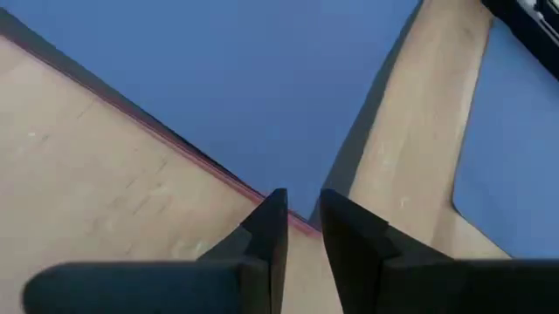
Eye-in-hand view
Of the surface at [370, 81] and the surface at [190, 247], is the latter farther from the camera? no
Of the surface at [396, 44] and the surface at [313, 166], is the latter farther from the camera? no
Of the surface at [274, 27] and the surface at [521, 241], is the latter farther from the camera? yes
